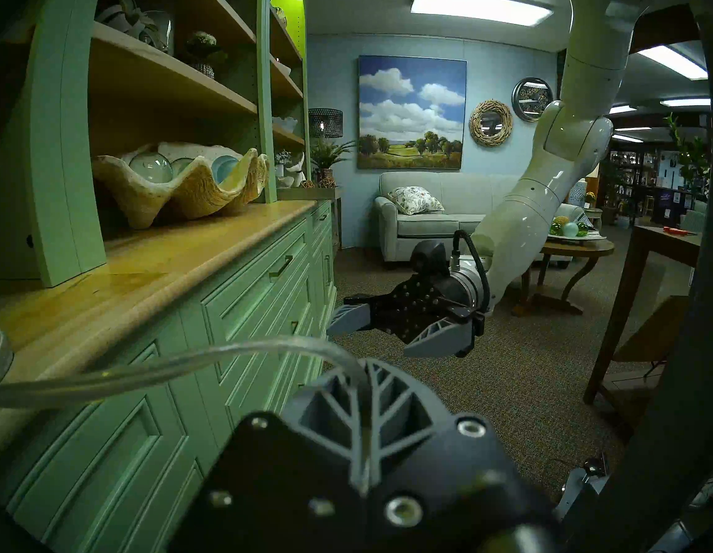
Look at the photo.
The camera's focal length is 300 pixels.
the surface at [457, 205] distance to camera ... 3.32 metres
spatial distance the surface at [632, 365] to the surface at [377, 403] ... 1.81 metres
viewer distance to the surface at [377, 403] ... 0.09 metres
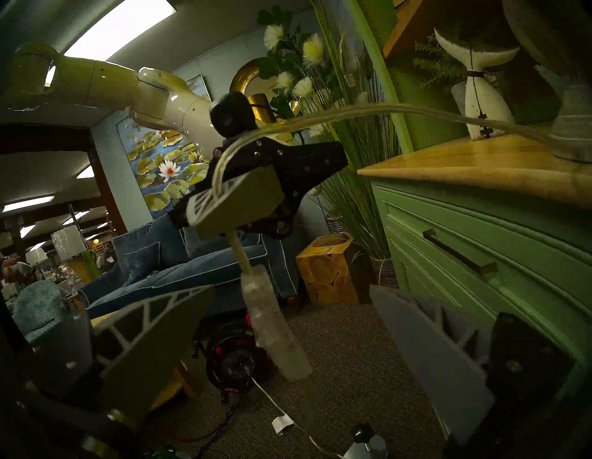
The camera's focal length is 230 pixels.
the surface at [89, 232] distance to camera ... 3.59 metres
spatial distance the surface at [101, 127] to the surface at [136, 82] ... 2.99 metres
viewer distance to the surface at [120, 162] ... 2.42 metres
